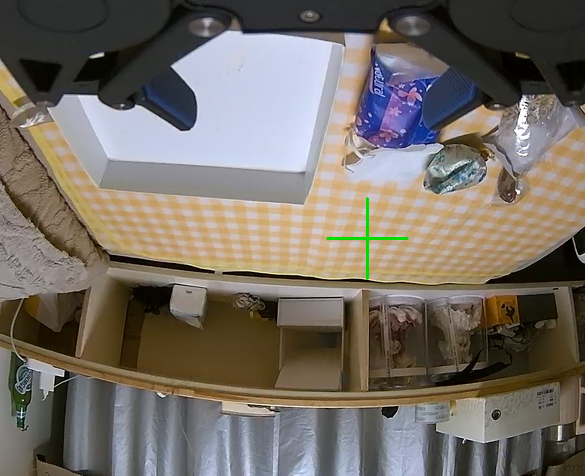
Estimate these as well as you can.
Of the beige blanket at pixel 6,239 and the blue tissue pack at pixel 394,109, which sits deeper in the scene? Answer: the beige blanket
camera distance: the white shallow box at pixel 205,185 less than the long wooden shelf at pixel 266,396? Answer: yes
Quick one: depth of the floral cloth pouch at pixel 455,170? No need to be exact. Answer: 413 millimetres
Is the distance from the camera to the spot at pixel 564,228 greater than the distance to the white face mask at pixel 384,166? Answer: yes
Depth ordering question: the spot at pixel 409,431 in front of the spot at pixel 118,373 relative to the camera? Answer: no
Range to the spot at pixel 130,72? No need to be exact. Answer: 68 millimetres
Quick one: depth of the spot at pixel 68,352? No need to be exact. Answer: 933 millimetres
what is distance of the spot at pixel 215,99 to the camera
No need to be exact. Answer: 376 millimetres
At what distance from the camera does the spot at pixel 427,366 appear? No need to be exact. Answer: 881 millimetres
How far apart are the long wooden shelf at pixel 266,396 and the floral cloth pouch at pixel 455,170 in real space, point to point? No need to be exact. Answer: 603 millimetres
